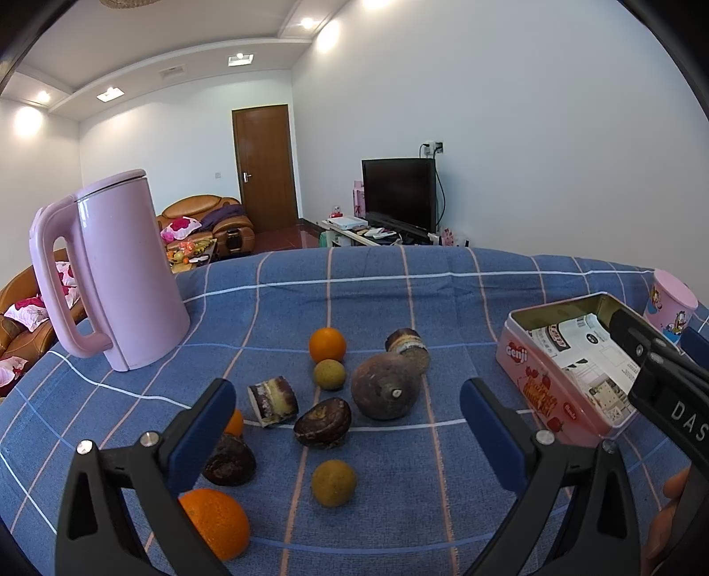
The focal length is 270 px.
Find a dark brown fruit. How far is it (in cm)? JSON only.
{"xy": [385, 383], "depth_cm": 17.3}
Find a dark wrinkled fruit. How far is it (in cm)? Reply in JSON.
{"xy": [326, 422], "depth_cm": 16.1}
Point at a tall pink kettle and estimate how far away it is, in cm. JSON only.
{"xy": [131, 298], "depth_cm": 22.6}
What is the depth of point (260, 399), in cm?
17.6
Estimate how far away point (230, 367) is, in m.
0.244
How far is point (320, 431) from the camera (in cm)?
15.6
